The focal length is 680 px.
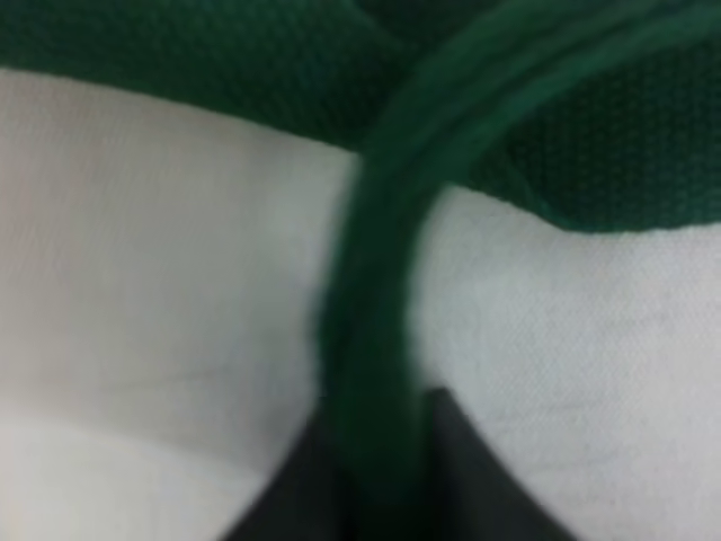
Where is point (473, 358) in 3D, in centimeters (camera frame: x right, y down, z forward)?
(2.2, 1.7, 13.8)

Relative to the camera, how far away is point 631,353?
137 millimetres

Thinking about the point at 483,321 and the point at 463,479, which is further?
the point at 483,321

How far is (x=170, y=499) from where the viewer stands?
154 mm

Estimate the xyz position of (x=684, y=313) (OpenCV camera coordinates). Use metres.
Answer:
(0.062, 0.008, 0.134)

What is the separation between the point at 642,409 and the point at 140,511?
111 millimetres

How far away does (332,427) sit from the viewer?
0.104 metres

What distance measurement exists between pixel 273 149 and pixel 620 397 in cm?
8.5

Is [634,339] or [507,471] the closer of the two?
[507,471]

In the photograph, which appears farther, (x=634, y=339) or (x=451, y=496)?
(x=634, y=339)

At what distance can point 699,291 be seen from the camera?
5.20 inches

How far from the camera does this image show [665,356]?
13.7cm

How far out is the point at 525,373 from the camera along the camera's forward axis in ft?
0.456

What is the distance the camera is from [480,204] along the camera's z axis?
12.8 cm

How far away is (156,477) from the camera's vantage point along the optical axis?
152 mm

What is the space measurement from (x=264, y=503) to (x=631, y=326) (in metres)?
0.084
